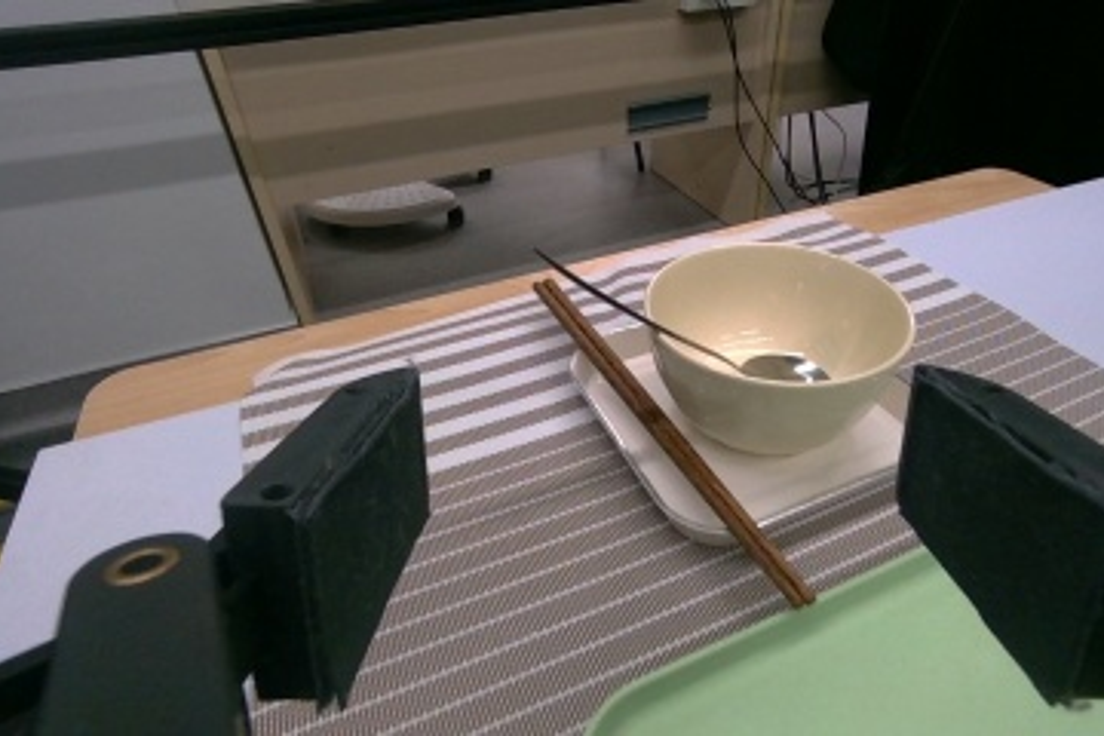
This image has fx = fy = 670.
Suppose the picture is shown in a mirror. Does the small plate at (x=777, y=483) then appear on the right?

No.

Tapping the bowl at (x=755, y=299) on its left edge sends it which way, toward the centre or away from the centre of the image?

Away from the centre.

